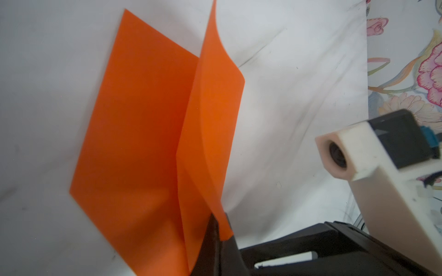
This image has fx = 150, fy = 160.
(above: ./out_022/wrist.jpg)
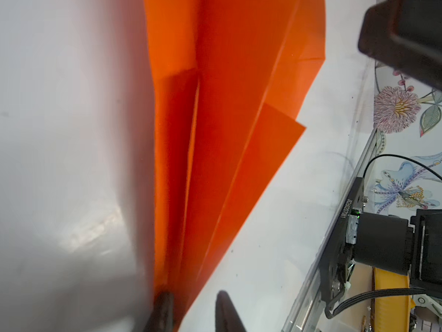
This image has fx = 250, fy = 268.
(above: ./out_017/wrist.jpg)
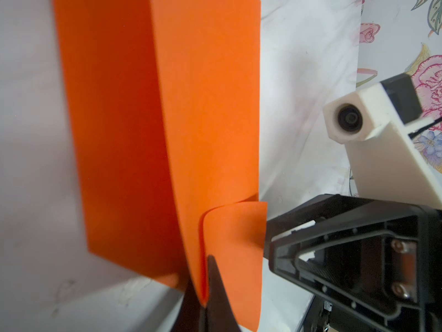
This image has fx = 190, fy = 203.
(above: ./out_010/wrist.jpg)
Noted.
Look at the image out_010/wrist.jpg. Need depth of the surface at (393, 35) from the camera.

49.2 cm.

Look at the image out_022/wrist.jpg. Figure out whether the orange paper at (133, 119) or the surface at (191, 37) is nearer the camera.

The orange paper at (133, 119).

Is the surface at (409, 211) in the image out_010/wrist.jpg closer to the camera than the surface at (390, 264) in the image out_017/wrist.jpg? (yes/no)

Yes.

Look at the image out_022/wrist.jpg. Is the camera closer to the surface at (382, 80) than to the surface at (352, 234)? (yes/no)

No.

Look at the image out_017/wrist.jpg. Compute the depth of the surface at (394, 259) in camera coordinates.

30.9 cm.

